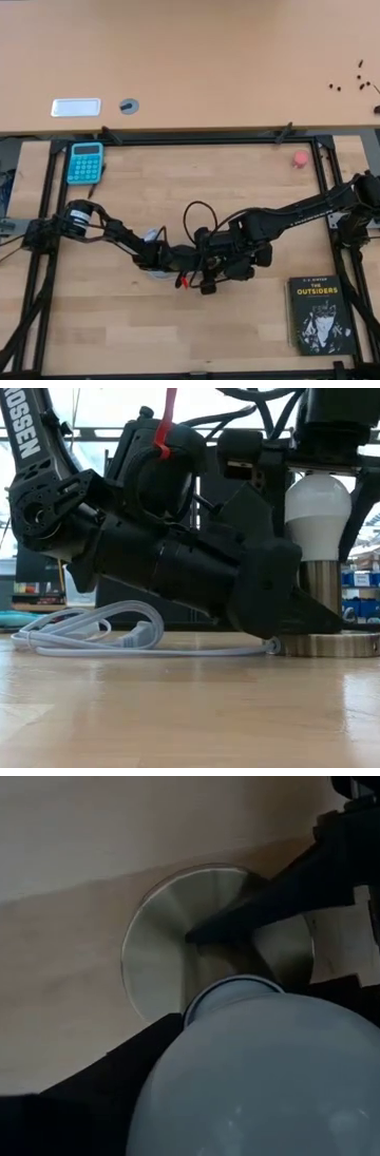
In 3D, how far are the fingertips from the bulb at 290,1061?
It measures 52 millimetres.
